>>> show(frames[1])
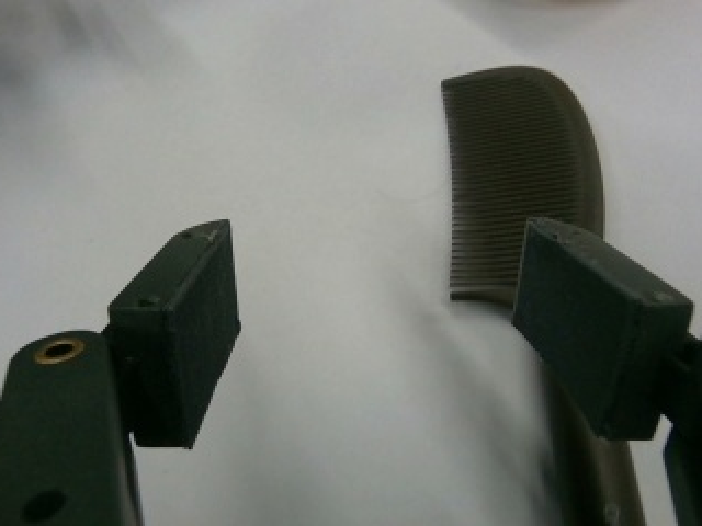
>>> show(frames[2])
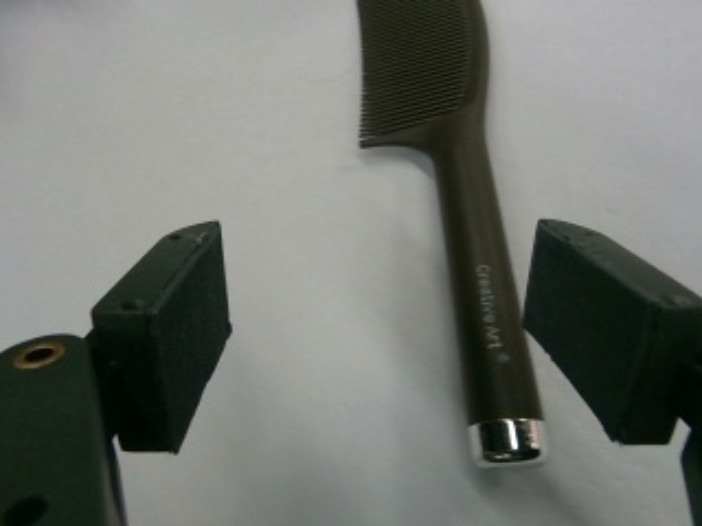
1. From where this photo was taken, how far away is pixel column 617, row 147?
0.161 m
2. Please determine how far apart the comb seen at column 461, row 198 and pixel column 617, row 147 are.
0.059 m
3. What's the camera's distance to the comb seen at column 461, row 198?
0.149 m
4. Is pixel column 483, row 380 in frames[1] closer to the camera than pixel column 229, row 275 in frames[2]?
Yes
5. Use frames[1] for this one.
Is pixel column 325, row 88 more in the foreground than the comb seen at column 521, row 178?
No
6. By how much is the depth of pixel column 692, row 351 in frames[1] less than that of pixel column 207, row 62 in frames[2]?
0.153 m
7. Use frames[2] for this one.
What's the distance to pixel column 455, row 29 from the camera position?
0.191 m
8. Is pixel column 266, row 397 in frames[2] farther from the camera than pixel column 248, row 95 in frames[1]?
No
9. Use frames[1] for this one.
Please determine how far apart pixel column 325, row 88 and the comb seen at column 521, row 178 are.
0.102 m
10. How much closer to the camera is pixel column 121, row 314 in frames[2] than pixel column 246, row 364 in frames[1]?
0.104 m
